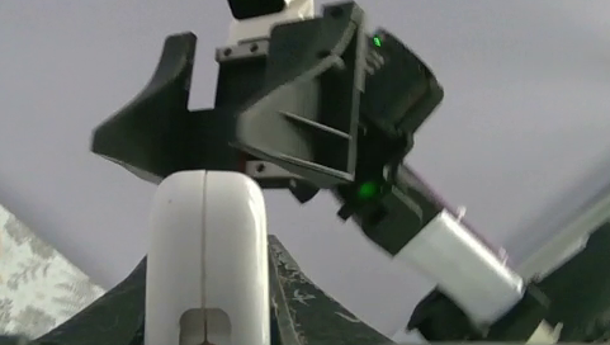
Operator: Please report the distance between the lens and pixel 471,160.
Robot: It's roughly 34.9 inches from the lens.
Operator: farther from camera: pixel 487,332 or pixel 221,322?
Robot: Pixel 487,332 is more distant.
Operator: Give me the range from the camera to pixel 376,208.
Robot: 16.6 inches from the camera.
Operator: the camera and pixel 428,274 less than 48 inches apart?
Robot: Yes
Operator: distance from camera to pixel 542,71?
Robot: The camera is 33.9 inches from pixel 542,71.
Operator: Estimate how far from the lens pixel 516,1 is.
Robot: About 32.4 inches.
Operator: Give me the direct distance from pixel 376,208 to pixel 471,160.
Robot: Looks like 20.0 inches.
